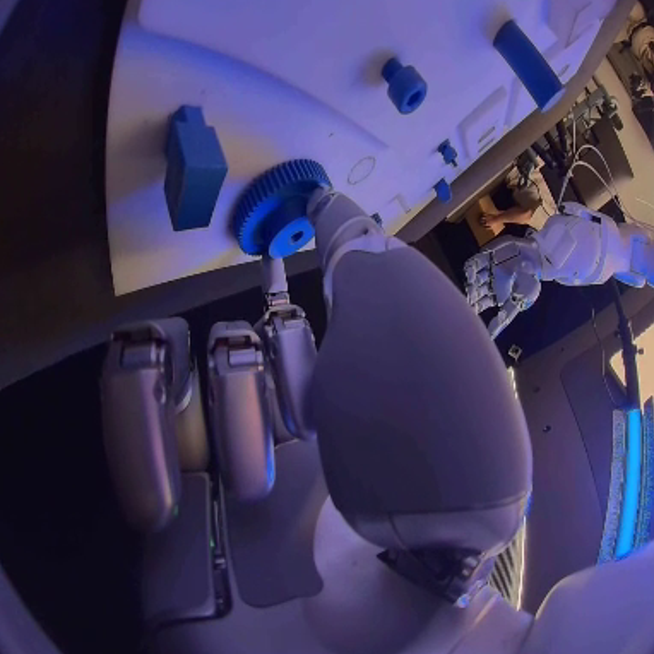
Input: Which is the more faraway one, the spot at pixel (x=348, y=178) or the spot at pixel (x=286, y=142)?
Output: the spot at pixel (x=348, y=178)
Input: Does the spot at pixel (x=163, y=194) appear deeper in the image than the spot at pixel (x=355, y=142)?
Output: no
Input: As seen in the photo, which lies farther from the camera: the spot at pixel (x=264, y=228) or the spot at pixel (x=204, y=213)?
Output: the spot at pixel (x=264, y=228)
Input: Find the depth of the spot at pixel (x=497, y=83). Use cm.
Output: 11 cm
